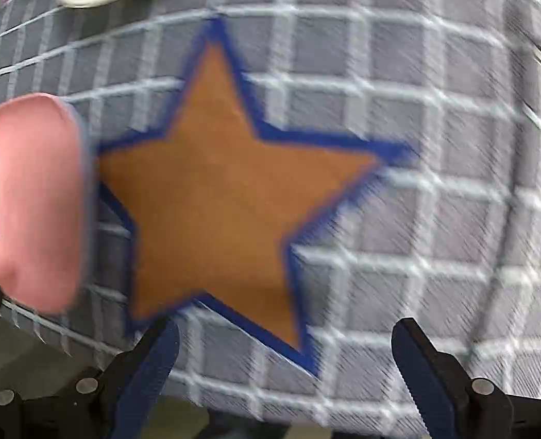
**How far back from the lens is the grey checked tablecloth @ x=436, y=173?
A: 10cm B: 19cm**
B

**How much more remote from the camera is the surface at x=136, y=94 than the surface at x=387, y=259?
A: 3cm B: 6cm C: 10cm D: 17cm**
A

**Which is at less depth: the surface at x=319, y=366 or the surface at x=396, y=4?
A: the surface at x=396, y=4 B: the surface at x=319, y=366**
A

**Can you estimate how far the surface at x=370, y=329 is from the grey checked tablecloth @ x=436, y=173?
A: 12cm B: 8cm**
A

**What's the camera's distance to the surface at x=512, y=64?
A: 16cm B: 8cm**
A

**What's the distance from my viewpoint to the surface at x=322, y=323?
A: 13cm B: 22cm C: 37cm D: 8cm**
B

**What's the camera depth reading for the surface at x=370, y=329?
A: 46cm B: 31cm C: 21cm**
C

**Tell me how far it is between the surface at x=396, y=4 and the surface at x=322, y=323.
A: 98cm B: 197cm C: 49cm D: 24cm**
D

